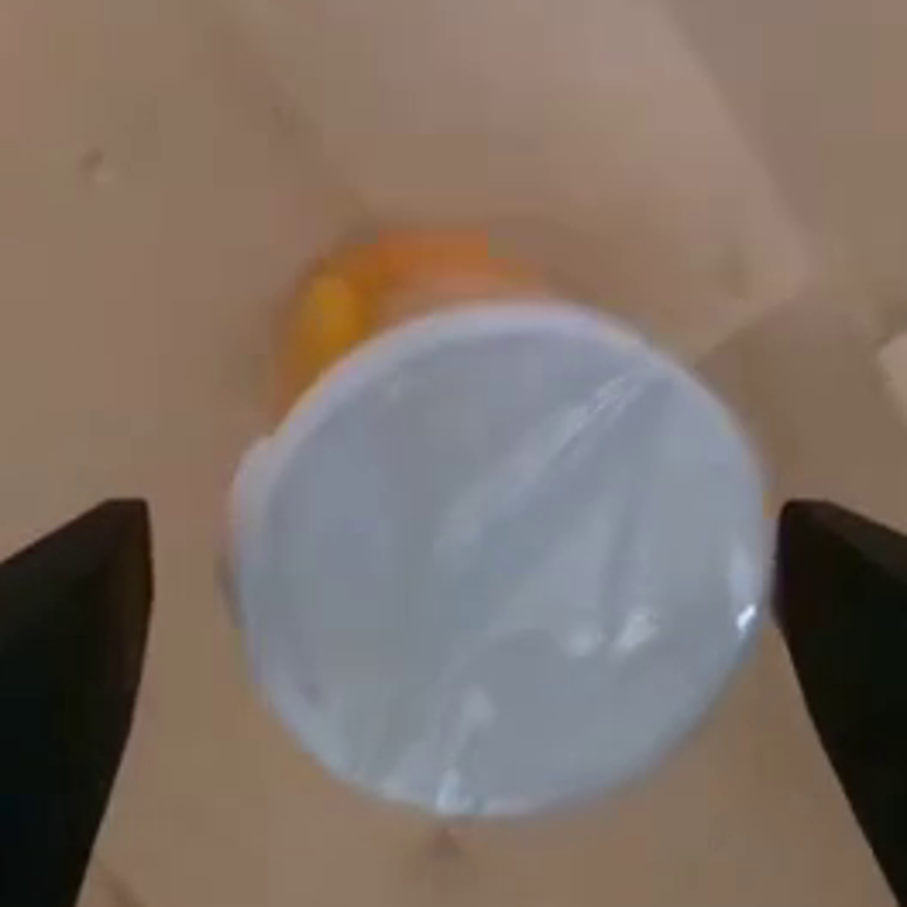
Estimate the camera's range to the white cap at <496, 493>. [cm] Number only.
9.8
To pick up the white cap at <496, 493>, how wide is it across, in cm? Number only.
4.8
